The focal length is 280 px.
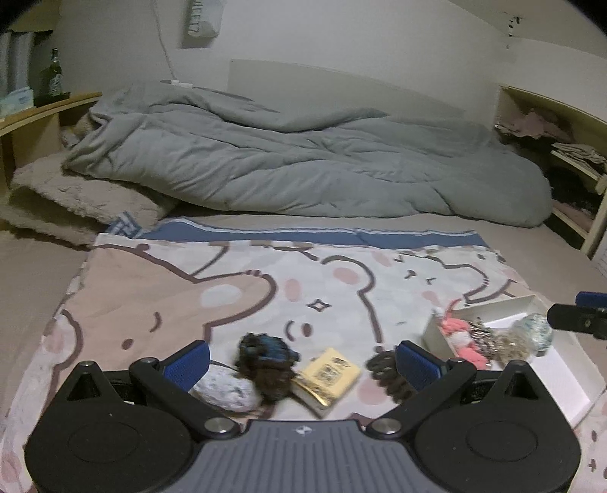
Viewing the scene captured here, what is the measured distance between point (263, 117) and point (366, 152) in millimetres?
362

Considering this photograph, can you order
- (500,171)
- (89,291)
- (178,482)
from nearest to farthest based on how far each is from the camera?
(178,482) → (89,291) → (500,171)

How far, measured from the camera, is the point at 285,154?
0.72m

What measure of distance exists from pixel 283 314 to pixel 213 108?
2.322ft

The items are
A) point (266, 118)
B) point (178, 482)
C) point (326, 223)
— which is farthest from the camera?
point (266, 118)

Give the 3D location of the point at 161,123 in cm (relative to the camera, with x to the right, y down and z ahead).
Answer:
(-37.2, -40.3, 59.6)

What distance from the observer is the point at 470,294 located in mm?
507

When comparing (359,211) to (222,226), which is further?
(359,211)

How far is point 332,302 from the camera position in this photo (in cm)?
44.4

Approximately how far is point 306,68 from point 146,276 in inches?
39.65

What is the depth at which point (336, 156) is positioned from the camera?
81.3 cm

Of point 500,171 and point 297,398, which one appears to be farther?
point 500,171

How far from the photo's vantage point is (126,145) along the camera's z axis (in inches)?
18.81

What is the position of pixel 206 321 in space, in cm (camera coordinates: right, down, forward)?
(-13.8, 6.3, 38.7)

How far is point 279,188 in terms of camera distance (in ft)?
2.18

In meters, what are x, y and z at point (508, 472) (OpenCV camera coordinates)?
(0.042, 0.040, 0.035)

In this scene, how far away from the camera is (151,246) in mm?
457

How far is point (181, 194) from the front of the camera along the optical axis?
23.11 inches

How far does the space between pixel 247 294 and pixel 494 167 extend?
3.717 ft

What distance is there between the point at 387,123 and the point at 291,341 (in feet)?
3.11

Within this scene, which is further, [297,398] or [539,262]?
[539,262]

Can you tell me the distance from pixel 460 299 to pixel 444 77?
46.79 inches

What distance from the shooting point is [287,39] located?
82.5 cm
